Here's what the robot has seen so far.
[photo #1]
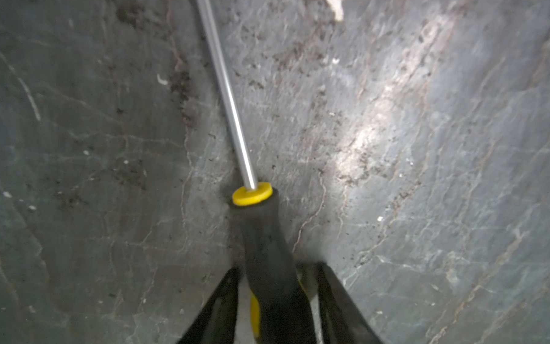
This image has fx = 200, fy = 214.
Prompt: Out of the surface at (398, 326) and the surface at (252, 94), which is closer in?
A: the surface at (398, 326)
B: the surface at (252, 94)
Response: B: the surface at (252, 94)

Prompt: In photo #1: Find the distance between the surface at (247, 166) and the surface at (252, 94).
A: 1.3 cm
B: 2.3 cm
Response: B: 2.3 cm

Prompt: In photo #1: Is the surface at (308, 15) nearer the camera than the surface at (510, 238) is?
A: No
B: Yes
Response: B: Yes

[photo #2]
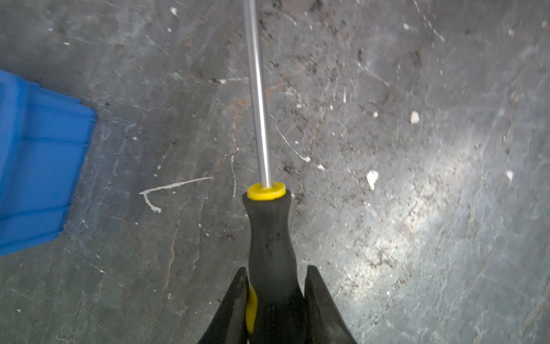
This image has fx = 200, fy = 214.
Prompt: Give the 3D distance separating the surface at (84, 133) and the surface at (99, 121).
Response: 1.5 cm.

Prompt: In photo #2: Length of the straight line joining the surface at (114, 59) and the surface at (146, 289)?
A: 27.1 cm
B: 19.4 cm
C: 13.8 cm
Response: B: 19.4 cm

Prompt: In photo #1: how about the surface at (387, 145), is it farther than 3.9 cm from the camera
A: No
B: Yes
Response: B: Yes

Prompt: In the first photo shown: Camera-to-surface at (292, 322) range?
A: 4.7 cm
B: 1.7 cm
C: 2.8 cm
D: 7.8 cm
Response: D: 7.8 cm

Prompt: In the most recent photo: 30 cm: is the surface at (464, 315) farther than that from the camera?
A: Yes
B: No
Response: B: No

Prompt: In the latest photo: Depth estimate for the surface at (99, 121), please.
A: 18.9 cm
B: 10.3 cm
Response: A: 18.9 cm

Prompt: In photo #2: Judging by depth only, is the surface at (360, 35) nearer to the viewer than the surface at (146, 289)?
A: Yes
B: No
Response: A: Yes

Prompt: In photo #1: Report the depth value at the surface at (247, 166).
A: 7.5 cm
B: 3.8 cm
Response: A: 7.5 cm

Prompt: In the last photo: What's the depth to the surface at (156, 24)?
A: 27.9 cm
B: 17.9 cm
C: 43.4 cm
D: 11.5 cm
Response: B: 17.9 cm

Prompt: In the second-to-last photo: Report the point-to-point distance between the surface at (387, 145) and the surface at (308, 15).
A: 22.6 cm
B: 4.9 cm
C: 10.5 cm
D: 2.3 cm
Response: B: 4.9 cm

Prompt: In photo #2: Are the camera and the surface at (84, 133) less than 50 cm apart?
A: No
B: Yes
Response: B: Yes

